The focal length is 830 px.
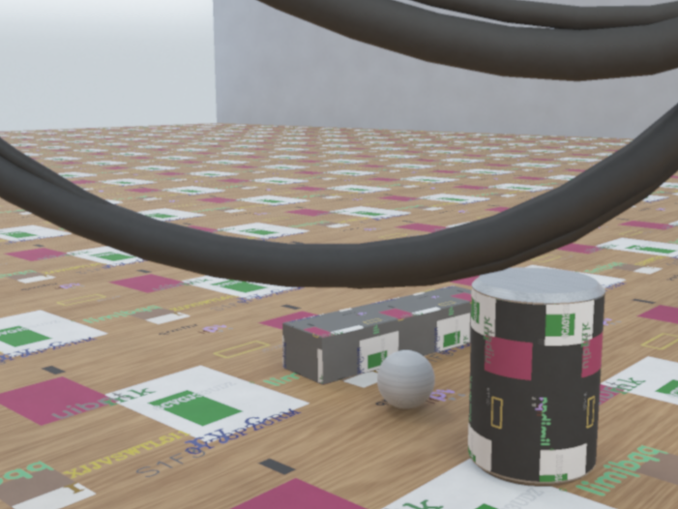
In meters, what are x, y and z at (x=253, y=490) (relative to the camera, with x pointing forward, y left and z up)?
(0.462, 0.047, -0.130)

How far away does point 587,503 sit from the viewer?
1.449ft

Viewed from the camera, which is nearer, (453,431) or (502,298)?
(502,298)

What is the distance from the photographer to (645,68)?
0.21 m

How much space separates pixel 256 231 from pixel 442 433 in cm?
80.3

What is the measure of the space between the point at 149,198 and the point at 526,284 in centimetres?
133.9

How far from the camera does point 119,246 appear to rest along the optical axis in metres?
0.25

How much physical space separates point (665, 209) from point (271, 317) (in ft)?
3.21

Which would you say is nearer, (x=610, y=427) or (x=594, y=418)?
(x=594, y=418)

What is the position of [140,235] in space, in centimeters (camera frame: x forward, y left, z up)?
(24.8, 5.9, 0.6)

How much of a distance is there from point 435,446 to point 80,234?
31.9 cm

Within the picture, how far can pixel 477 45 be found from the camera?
21.4 centimetres

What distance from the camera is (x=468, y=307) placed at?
0.71 meters

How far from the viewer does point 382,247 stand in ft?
0.76

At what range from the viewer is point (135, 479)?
0.48m

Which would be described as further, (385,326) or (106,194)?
(106,194)

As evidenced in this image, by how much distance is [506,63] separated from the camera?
0.21 metres
